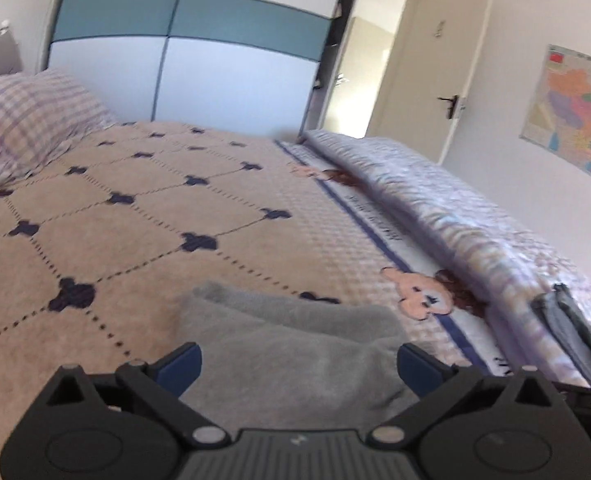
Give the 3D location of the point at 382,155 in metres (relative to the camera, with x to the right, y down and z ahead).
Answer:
(0.341, -0.343, 1.159)

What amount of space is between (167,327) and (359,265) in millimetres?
323

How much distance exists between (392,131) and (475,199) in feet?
5.349

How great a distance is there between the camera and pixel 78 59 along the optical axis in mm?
1152

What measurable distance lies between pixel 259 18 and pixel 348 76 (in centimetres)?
221.6

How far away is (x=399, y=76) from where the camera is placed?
2238 mm

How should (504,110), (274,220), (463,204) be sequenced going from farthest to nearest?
(504,110) → (463,204) → (274,220)

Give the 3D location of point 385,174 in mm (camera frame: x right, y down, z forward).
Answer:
(245, -182, 804)

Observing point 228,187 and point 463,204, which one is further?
point 463,204

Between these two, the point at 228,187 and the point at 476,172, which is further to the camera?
the point at 476,172

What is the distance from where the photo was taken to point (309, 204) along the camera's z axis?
0.706 meters

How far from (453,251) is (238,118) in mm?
1473

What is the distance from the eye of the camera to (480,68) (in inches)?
62.98

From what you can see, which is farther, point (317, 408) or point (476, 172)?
point (476, 172)

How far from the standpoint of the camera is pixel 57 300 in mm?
265

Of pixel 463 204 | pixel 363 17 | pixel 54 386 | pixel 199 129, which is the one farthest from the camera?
pixel 363 17

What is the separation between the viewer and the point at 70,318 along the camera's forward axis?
252mm

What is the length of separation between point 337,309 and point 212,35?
5.402ft

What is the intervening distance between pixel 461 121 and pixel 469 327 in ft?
6.349

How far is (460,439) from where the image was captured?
4.9 cm

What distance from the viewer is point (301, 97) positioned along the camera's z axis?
1690mm

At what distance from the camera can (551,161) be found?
1.237 meters

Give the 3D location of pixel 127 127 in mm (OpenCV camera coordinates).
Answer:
(-653, -458, 1016)
